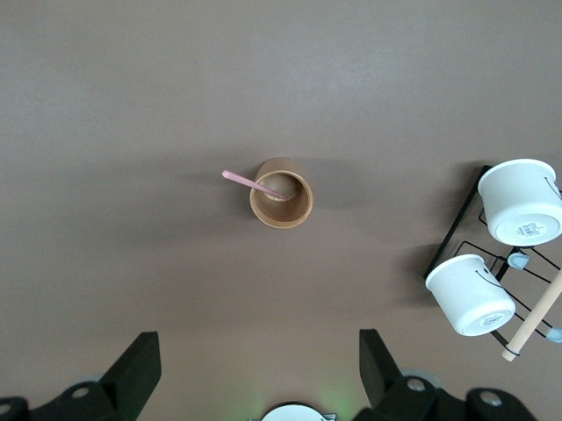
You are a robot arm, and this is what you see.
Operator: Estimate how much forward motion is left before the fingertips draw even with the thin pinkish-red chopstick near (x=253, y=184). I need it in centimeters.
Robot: 26.4 centimeters
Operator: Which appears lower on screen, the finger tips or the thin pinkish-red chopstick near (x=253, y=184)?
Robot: the finger tips
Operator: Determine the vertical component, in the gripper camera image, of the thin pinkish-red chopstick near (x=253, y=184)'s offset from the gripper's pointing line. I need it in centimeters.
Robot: 6.3 centimeters up
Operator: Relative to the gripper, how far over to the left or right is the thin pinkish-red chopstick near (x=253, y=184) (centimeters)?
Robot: 2.3 centimeters to the left
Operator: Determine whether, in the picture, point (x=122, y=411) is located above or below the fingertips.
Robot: below
